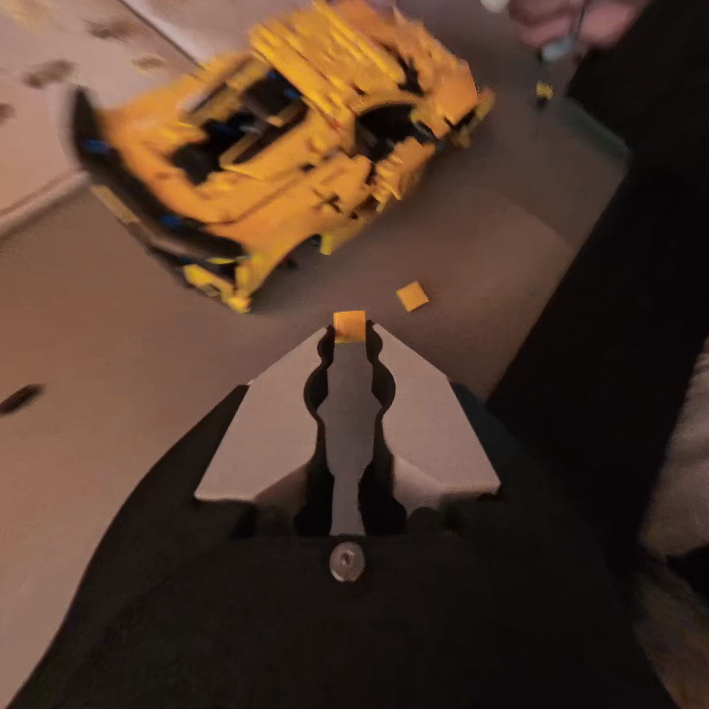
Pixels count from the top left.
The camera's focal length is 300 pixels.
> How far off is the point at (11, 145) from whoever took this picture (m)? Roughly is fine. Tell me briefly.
The distance between the lens and the point at (11, 145) is 0.17 metres.
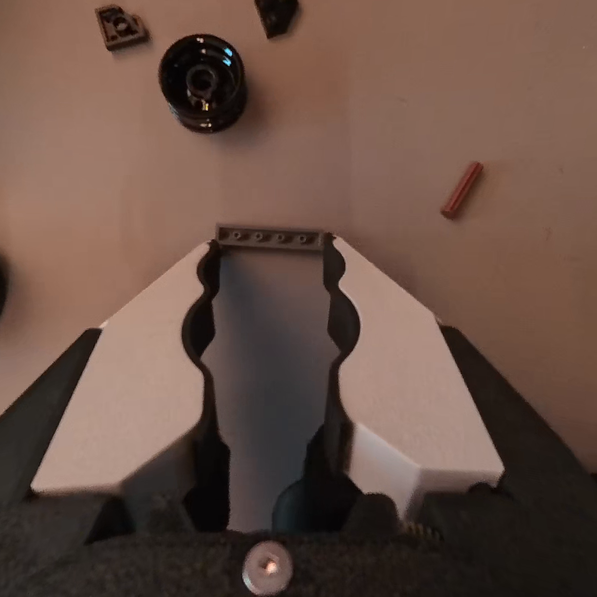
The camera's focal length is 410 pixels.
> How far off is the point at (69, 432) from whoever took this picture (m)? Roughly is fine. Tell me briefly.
The distance between the lens and the point at (69, 432) is 0.07 metres.
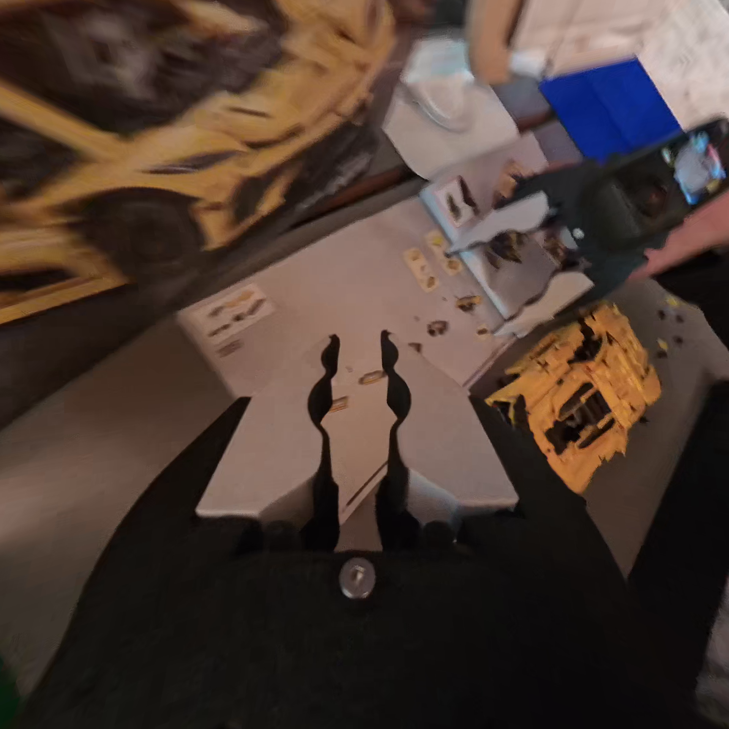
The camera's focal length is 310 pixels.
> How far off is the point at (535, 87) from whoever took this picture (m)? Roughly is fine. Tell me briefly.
The distance between the lens and the point at (535, 87) is 0.49 metres.
